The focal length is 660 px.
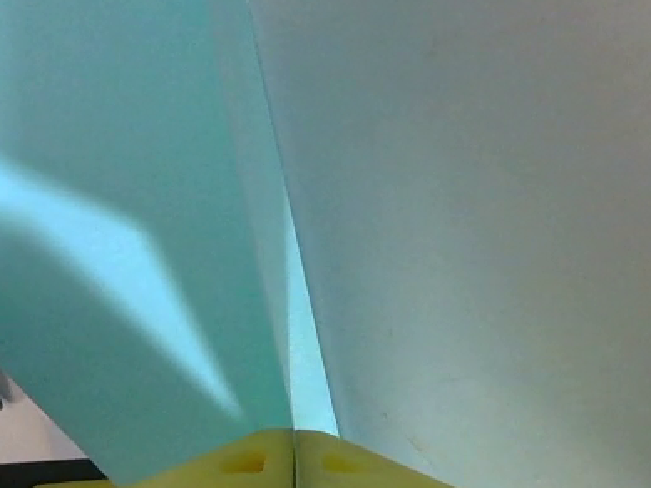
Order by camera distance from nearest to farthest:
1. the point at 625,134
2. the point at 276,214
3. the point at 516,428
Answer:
the point at 625,134, the point at 516,428, the point at 276,214

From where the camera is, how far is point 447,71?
9.1 centimetres

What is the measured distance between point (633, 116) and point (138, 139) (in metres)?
0.082

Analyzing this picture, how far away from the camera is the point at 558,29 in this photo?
0.079m

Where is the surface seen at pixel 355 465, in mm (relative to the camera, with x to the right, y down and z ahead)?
(4, 27, 81)

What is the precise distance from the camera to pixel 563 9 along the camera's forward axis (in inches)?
3.06

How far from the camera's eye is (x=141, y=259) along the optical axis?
0.125 metres

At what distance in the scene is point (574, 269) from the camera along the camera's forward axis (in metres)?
0.088

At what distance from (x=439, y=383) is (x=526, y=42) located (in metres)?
0.057

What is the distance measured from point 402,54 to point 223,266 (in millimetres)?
51

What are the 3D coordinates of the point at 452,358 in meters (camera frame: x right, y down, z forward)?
(0.020, 0.018, 0.108)

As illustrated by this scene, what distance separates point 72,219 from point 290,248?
4.3cm

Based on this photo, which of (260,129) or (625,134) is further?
(260,129)

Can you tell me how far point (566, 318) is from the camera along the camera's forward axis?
9.1cm

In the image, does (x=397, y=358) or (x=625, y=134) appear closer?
(x=625, y=134)

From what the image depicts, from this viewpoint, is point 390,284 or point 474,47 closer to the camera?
point 474,47

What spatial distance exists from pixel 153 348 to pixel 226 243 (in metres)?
0.027

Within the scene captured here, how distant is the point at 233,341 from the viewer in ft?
0.406

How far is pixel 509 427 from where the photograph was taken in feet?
0.341

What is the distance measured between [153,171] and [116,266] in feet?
0.069

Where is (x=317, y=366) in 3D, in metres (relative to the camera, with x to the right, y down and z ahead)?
(-0.002, 0.024, 0.132)

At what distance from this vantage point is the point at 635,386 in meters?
0.087

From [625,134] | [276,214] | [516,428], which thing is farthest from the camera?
[276,214]
